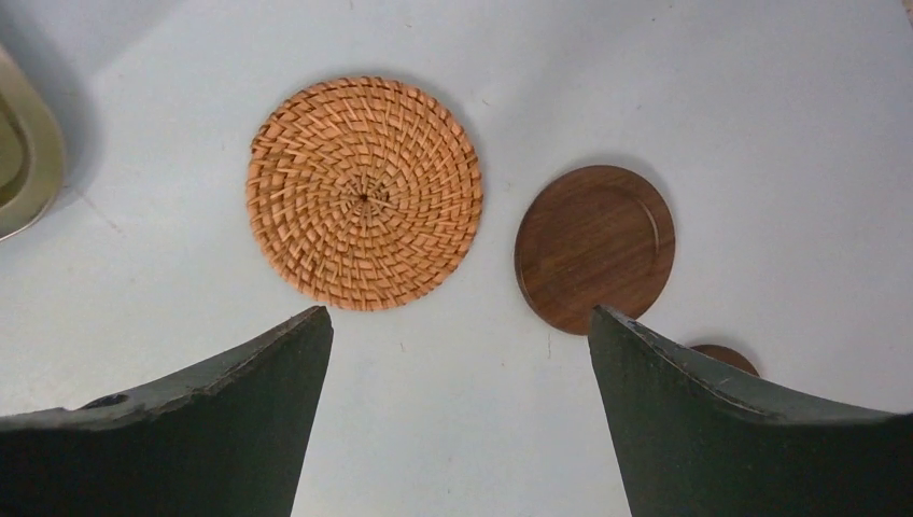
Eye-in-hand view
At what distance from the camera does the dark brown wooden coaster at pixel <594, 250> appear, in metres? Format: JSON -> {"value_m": 0.240}
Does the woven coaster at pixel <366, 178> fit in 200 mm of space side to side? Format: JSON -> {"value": true}
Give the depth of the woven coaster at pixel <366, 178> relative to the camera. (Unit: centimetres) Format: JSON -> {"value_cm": 21.2}
